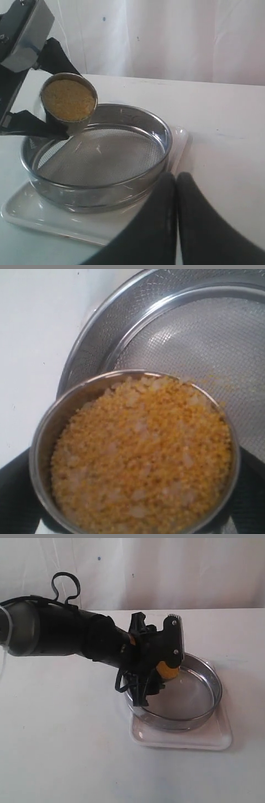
**What advance is still needed to bring the fingertips level with the flat white plastic tray at pixel (28, 212)? Reply in plain English.**
Something like 0.175 meters.

**Can you confirm the flat white plastic tray at pixel (28, 212) lies to the right of the end effector?**
no

**Does the robot need to move its hand up or down, as its camera sees things, to point at the flat white plastic tray at pixel (28, 212)? Reply in plain English.**
Down, in the camera frame.

